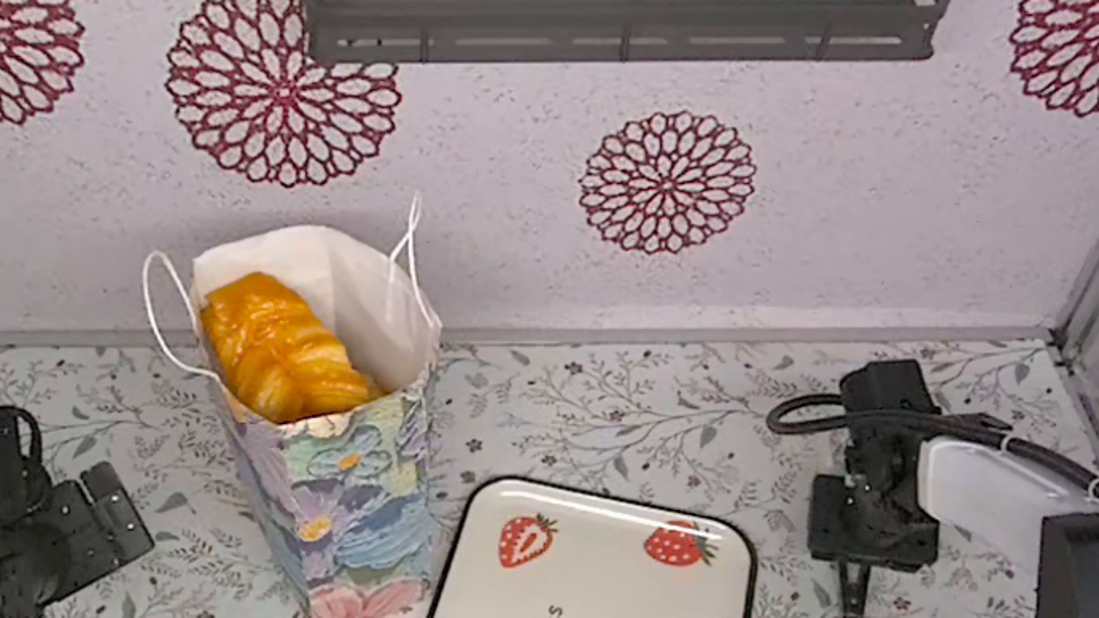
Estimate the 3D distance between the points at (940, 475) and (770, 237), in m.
0.495
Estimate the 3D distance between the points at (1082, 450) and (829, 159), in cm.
37.8
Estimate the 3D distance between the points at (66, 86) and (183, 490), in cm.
37.9
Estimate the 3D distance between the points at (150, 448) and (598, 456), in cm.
43.6
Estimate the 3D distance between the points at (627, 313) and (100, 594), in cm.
61.2
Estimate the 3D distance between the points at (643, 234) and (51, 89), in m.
0.579
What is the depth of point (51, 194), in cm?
114.4
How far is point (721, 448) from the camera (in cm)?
115.4
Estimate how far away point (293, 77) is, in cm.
105.7
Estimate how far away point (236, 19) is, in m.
1.007
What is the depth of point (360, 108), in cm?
107.9
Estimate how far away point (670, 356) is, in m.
1.234
